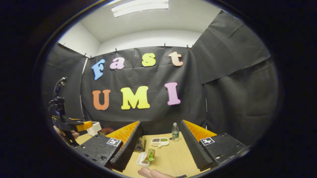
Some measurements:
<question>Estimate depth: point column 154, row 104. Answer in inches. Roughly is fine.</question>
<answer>About 37 in from the camera.</answer>
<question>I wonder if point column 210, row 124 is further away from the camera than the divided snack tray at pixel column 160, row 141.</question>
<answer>yes</answer>
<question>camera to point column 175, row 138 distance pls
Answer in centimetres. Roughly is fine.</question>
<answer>57 cm or so.</answer>
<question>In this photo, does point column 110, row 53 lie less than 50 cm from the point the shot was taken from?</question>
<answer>no</answer>
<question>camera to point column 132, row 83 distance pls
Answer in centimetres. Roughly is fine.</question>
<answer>Depth: 98 cm.</answer>
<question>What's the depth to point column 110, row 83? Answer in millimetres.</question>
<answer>It's about 905 mm away.</answer>
